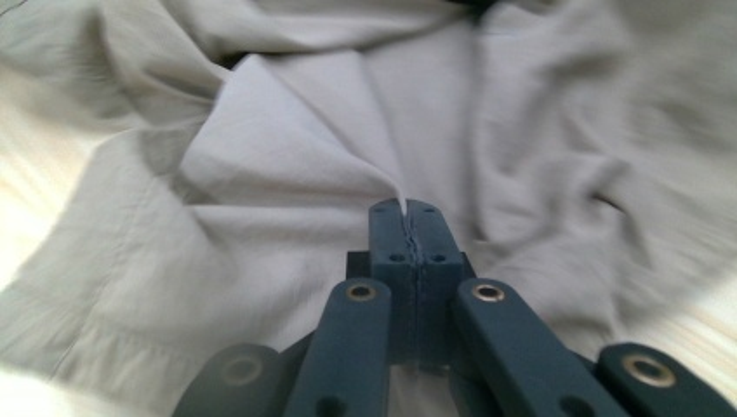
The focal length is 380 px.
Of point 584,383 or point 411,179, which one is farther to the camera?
point 411,179

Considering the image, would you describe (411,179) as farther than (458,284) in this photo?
Yes

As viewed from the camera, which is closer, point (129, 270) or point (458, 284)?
point (458, 284)

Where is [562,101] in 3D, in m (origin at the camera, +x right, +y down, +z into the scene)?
(0.082, -0.045, 0.159)

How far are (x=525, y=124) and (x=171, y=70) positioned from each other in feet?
0.51

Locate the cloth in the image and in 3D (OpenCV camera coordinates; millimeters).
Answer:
[383,179], at (5, -10, 128)

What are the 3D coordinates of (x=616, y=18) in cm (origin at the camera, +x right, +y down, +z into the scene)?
(10.9, -8.3, 16.4)

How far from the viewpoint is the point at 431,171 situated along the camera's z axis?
147 millimetres

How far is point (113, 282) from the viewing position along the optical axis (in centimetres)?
12.4

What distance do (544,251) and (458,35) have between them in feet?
0.37

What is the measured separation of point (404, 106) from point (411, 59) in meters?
0.03

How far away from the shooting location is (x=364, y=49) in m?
0.18

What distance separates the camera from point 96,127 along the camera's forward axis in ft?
0.58

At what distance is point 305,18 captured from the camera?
0.18 m

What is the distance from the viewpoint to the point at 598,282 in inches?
4.28

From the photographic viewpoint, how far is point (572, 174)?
0.13 metres

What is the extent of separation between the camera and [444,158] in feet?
0.49

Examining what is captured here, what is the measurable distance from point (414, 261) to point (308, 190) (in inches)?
2.56
